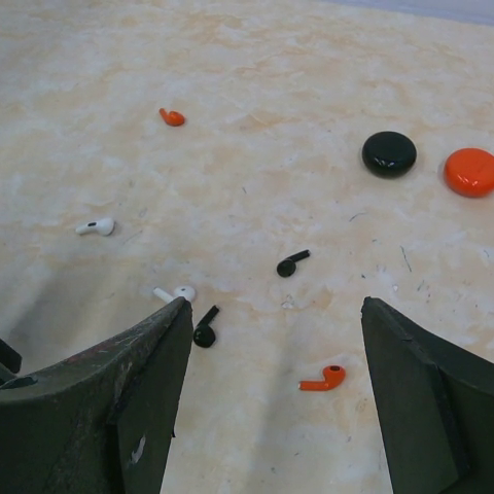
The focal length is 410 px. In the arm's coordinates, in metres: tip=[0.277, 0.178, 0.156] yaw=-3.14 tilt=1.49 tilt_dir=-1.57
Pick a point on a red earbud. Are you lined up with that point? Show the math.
Red earbud: at (334, 377)
Where the gripper would land if it went straight down: (289, 405)
Gap right in the picture ≈ 0.030 m
Gap up in the picture ≈ 0.015 m
Picture right, in the arm's axes = (cos(yaw), sin(yaw)) = (cos(-3.14), sin(-3.14)) = (-1.000, -0.002)
Picture up, in the arm's axes = (-sin(yaw), cos(yaw)) = (0.002, -1.000)
Move = gap right · picture right + gap up · picture up = 0.030 · (-1.000, -0.002) + 0.015 · (0.002, -1.000) = (-0.030, -0.015) m
Target = tip + move = (0.277, 0.178) + (-0.030, -0.015) = (0.247, 0.163) m
Length of the move = √((-0.030)² + (-0.015)²) = 0.034 m
Lined up (within 0.02 m)? 0.034 ≥ 0.02, so no
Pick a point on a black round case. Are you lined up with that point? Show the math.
Black round case: at (390, 153)
Where the gripper would land if it went straight down: (289, 405)
Gap right in the picture ≈ 0.091 m
Gap up in the picture ≈ 0.209 m
Picture right, in the arm's axes = (cos(yaw), sin(yaw)) = (cos(-3.14), sin(-3.14)) = (-1.000, -0.002)
Picture up, in the arm's axes = (-sin(yaw), cos(yaw)) = (0.002, -1.000)
Move = gap right · picture right + gap up · picture up = 0.091 · (-1.000, -0.002) + 0.209 · (0.002, -1.000) = (-0.091, -0.209) m
Target = tip + move = (0.277, 0.178) + (-0.091, -0.209) = (0.186, -0.031) m
Length of the move = √((-0.091)² + (-0.209)²) = 0.228 m
Lined up (within 0.02 m)? 0.228 ≥ 0.02, so no
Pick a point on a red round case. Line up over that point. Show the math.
Red round case: at (474, 171)
Where the gripper would land if it went straight down: (289, 405)
Gap right in the picture ≈ 0.161 m
Gap up in the picture ≈ 0.185 m
Picture right, in the arm's axes = (cos(yaw), sin(yaw)) = (cos(-3.14), sin(-3.14)) = (-1.000, -0.002)
Picture up, in the arm's axes = (-sin(yaw), cos(yaw)) = (0.002, -1.000)
Move = gap right · picture right + gap up · picture up = 0.161 · (-1.000, -0.002) + 0.185 · (0.002, -1.000) = (-0.161, -0.185) m
Target = tip + move = (0.277, 0.178) + (-0.161, -0.185) = (0.116, -0.007) m
Length of the move = √((-0.161)² + (-0.185)²) = 0.245 m
Lined up before the move (within 0.02 m)? 0.245 ≥ 0.02, so no
